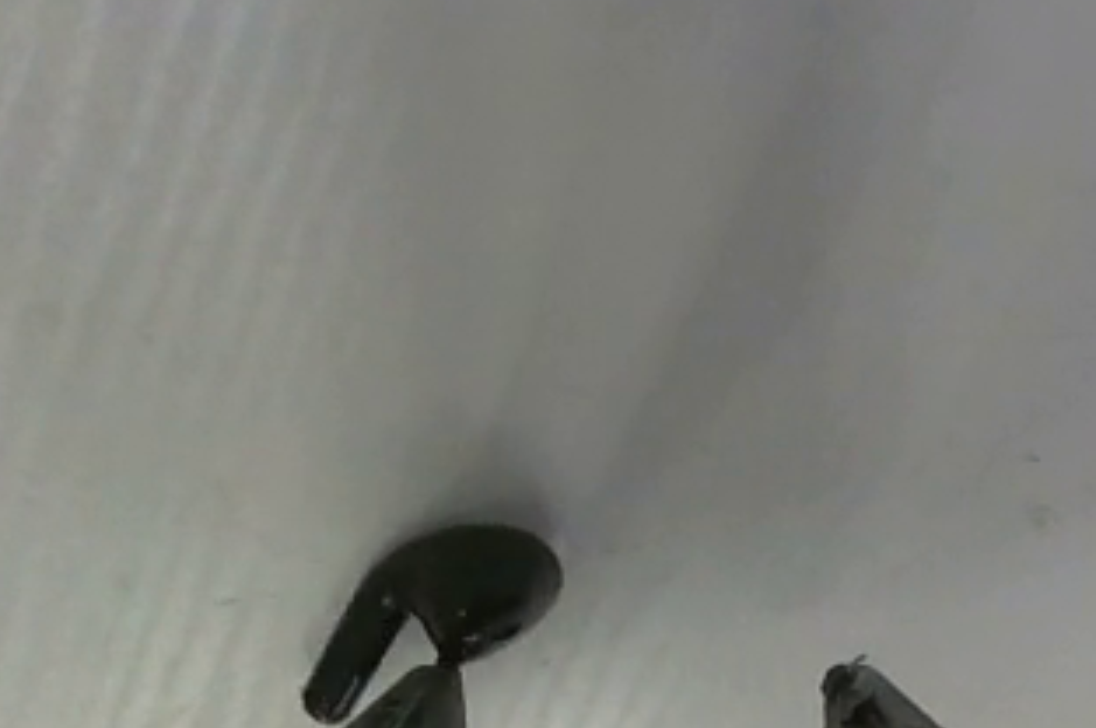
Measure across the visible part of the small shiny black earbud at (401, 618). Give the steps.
True span ≈ 2.8 cm
Endpoints: (320, 655), (550, 551)
Span in pixels = √((550 − 320)² + (655 − 551)²) = 252 px
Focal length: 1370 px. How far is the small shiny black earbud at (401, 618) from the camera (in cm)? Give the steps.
Depth = focal length × true span ÷ span in pixels = 1370 × 2.8 ÷ 252 = 15.2 cm
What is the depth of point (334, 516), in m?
0.140
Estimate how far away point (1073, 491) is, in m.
0.159
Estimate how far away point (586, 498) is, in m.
0.145
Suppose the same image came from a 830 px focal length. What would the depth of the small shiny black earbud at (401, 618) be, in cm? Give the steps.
Depth = focal length × true span ÷ span in pixels = 830 × 2.8 ÷ 252 = 9.2 cm
